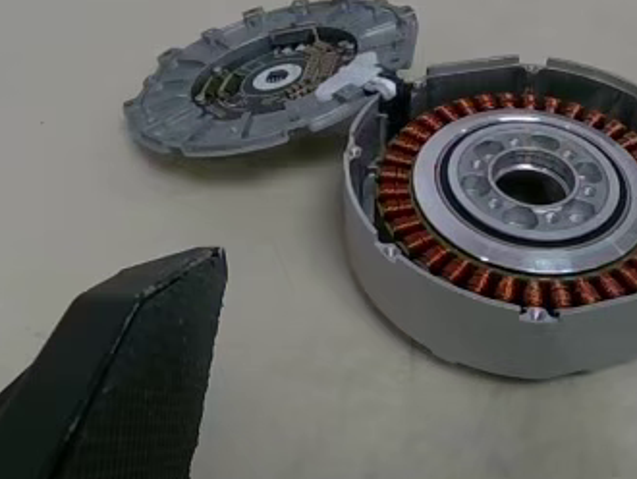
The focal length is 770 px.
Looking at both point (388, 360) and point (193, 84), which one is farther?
point (193, 84)

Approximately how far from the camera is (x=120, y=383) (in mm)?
71

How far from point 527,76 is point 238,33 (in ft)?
0.33

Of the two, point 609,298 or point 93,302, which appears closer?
point 93,302

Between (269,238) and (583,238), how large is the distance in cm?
8.3

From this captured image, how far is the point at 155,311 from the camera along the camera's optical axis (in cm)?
8.0

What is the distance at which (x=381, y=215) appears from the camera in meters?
0.19

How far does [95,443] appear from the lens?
0.07 meters

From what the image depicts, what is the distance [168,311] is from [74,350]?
0.046 ft

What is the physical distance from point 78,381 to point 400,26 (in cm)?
17.9

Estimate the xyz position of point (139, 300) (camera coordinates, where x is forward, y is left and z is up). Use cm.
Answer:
(7.8, 1.7, -0.6)

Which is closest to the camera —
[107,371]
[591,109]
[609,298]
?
[107,371]

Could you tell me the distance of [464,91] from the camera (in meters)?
0.21

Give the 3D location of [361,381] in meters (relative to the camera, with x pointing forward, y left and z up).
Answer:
(0.178, -0.010, -0.032)

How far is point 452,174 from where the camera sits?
18.7 cm

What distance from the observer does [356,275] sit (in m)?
0.20

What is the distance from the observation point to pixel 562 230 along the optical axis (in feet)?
0.57

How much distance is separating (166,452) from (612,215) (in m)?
0.13

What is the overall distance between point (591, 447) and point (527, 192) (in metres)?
0.07

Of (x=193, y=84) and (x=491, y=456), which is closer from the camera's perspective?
(x=491, y=456)

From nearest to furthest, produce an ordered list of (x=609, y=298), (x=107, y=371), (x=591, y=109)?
(x=107, y=371) → (x=609, y=298) → (x=591, y=109)

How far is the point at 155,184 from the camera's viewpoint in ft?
0.74

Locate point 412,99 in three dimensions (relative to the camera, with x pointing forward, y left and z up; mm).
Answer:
(210, -26, 39)
